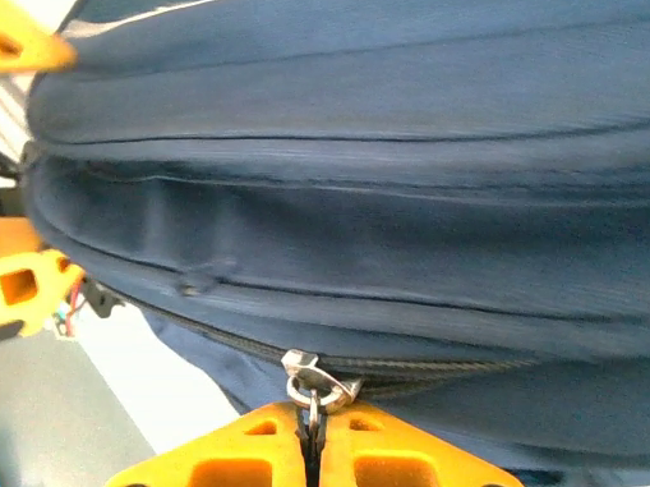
[request] Point <21, 331> — depth? [centimetres] Number only.
[reply] 15.3
[request] How far would I have to move to get from point <46, 460> to point <9, 474> in a straight line? [centimetres] Number only.
[reply] 10.9
[request] Could you estimate how far point <9, 474> is from the camera? [centimetres] Number only.
[reply] 57.1
[request] More than 4.2 cm between the camera and point <336, 458>? True or false?
[reply] True.
[request] Which one is more in the foreground, point <151, 449> or point <46, 460>?
[reply] point <151, 449>
[request] How far from the camera would you say point <174, 479> is? [centimetres] Number only.
[reply] 6.4
[request] distance camera point <82, 361>
[centimetres] Number only.
[reply] 45.9
